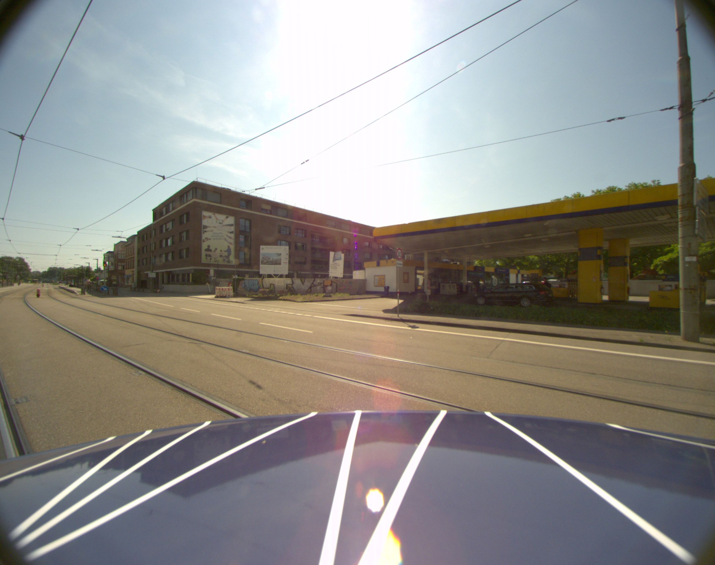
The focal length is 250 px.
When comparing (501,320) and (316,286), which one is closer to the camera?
(501,320)

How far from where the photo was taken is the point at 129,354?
581 centimetres

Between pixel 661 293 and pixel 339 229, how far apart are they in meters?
53.3

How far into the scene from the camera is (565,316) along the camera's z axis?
33.9 ft

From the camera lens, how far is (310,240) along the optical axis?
2133 inches

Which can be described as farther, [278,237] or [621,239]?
[278,237]

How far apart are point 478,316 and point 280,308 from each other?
1240 cm

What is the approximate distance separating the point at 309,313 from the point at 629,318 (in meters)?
14.1

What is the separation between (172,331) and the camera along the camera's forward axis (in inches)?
334

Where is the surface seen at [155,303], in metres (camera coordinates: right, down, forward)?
(-16.31, 1.41, 20.14)

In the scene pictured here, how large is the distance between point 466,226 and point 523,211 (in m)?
2.83

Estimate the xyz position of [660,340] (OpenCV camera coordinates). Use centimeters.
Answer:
(866, 157, 721)

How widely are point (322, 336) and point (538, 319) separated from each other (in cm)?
915

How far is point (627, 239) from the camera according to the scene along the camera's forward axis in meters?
18.3

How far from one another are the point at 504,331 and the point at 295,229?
48.2m

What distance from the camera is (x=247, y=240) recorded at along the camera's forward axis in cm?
4579

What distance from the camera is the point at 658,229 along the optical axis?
14934 millimetres

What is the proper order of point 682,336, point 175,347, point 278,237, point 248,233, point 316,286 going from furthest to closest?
point 278,237 → point 248,233 → point 316,286 → point 682,336 → point 175,347

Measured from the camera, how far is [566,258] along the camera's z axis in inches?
1830

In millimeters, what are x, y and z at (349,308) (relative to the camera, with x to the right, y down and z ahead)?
(-624, 1608, 17219)

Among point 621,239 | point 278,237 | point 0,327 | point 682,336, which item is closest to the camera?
point 682,336

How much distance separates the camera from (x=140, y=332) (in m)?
8.50
